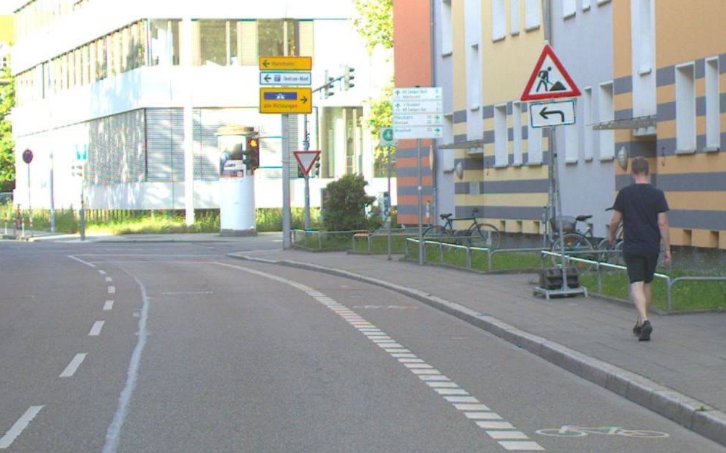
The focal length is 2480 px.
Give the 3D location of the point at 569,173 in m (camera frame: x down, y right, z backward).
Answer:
(-1.05, 4.11, -49.26)

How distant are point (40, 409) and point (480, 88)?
40.9 meters

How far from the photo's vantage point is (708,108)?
38557mm

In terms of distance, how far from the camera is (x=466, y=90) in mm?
60189

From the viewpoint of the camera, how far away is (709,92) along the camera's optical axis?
38568mm

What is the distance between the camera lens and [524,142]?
179 feet

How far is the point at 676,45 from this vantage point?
40.1m

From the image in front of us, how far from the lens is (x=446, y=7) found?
238ft

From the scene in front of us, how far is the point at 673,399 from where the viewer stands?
18557 millimetres

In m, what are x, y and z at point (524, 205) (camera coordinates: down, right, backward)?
(-0.46, 3.50, -53.89)

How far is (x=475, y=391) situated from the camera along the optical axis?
1969 cm

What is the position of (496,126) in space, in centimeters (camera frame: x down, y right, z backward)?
(-227, 306, -5701)

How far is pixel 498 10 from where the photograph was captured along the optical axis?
56.6 meters
